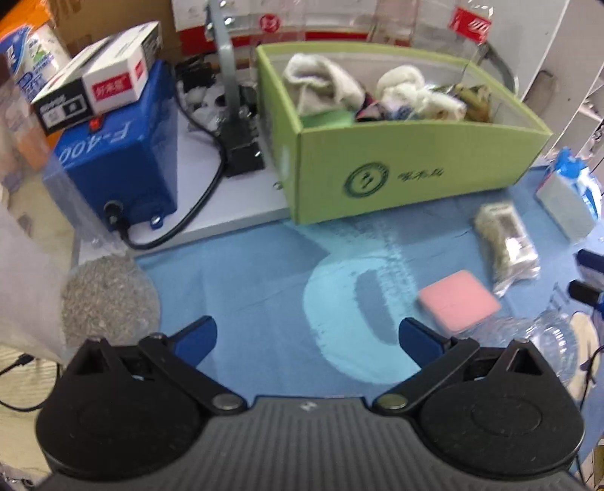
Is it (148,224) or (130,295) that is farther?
(148,224)

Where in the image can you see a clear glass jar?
(543, 340)

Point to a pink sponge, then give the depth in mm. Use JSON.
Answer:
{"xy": [458, 302], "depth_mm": 194}

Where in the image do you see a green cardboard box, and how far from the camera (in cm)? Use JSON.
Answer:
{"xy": [415, 170], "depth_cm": 19.4}

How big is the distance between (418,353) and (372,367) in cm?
7.4

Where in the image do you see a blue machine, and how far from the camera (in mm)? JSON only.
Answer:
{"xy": [120, 166], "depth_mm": 155}

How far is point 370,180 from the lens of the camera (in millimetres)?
190

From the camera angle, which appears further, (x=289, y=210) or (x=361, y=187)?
(x=289, y=210)

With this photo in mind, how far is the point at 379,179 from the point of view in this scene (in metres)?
0.192

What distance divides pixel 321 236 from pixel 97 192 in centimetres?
18.2

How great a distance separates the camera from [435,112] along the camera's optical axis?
0.214 meters

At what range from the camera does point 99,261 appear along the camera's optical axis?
179 millimetres

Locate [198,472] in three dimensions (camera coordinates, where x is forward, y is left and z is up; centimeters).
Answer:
(3.6, 2.0, -4.0)

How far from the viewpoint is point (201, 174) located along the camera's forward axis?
236 mm

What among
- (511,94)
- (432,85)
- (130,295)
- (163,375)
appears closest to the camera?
(163,375)

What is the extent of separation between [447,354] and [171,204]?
214 millimetres

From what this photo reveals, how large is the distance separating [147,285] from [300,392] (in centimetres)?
13.6

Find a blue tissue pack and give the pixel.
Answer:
(566, 200)

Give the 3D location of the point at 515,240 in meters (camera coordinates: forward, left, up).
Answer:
(0.215, -0.194, 0.010)

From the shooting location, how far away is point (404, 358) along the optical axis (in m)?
0.185

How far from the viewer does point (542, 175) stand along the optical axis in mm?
316

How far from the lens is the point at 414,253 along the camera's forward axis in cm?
22.8
